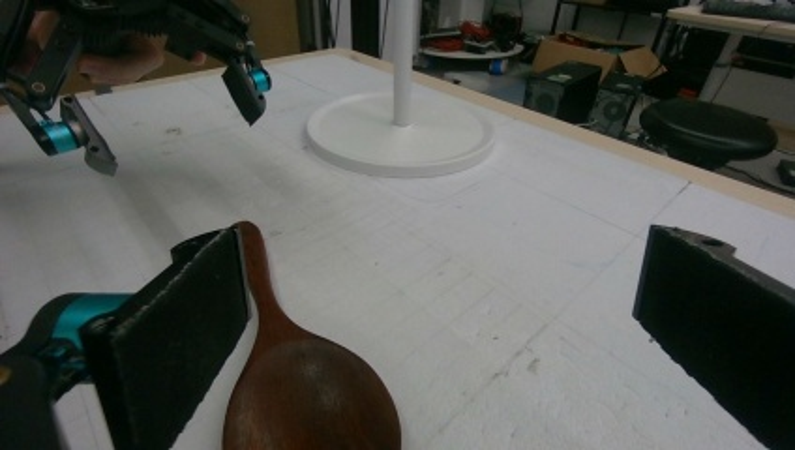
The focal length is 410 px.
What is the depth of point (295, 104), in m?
0.525
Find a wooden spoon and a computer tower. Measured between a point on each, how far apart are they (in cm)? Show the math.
Wooden spoon: pixel (310, 402), depth ≈ 18.0 cm
Computer tower: pixel (619, 89), depth ≈ 157.7 cm
Offset across the image ≈ 108.7 cm
Depth offset = 157.7 - 18.0 = 139.7 cm
Total distance = sqrt(offset across the image^2 + depth offset^2) = sqrt(108.7^2 + 139.7^2) = 177.0 cm
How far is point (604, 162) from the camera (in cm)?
41.5
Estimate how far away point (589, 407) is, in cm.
20.0
